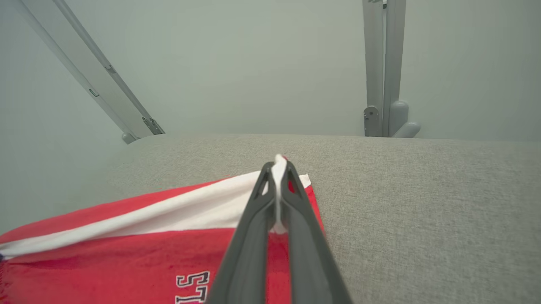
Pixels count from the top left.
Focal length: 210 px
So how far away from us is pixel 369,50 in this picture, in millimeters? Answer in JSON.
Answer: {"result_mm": 426}
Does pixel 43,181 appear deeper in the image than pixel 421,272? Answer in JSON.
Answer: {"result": true}
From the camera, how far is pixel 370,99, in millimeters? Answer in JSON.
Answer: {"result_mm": 490}
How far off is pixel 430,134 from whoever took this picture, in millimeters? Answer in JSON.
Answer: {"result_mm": 487}
